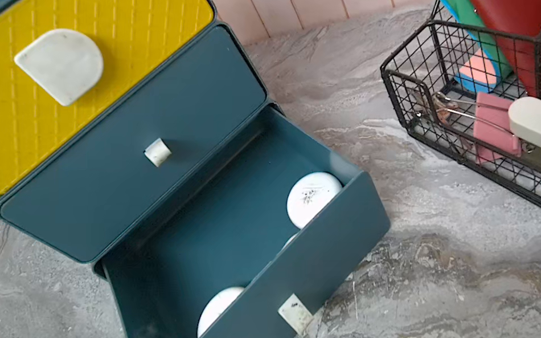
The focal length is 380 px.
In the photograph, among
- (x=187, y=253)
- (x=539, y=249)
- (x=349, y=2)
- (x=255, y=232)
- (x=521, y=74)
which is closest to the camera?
(x=539, y=249)

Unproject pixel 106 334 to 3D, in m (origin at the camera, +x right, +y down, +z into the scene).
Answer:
(-0.148, 0.145, 0.396)

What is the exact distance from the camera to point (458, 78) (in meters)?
0.324

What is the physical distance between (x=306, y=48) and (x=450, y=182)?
0.304 meters

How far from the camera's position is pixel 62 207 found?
11.42 inches

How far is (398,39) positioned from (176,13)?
266 millimetres

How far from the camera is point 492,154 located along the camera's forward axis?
0.248m

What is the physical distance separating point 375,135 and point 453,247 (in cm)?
13.5

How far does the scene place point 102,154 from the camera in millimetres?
284

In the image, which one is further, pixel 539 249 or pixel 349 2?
pixel 349 2

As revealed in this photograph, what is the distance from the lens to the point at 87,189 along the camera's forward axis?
0.952ft

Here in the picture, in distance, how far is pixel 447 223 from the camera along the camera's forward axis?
0.867 feet

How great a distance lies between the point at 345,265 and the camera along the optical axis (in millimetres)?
277

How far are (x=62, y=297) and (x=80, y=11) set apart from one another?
1.073 feet

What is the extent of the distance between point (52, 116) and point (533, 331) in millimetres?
314

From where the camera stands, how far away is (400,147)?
1.082 ft

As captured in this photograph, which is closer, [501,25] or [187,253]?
[501,25]

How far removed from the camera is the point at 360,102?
395 millimetres

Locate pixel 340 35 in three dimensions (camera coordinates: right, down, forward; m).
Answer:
(0.095, -0.166, 0.495)

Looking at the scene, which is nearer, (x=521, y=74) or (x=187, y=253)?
(x=521, y=74)

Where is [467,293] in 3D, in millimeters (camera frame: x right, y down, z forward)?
(128, 75, 229)

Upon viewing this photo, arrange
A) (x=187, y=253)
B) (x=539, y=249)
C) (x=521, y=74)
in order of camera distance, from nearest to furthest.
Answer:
(x=539, y=249), (x=521, y=74), (x=187, y=253)

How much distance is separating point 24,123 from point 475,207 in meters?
0.302
